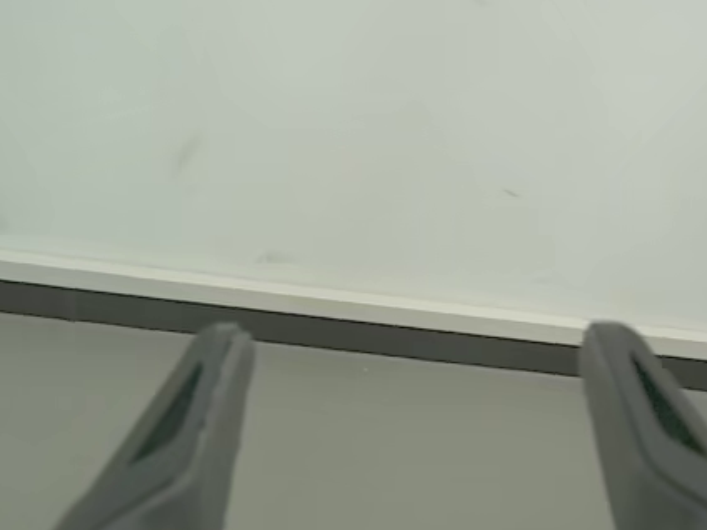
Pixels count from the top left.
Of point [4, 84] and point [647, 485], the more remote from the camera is point [4, 84].
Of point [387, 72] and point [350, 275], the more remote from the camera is point [350, 275].
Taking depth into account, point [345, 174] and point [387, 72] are 0.099 metres apart.
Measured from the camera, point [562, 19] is 0.616 metres away.
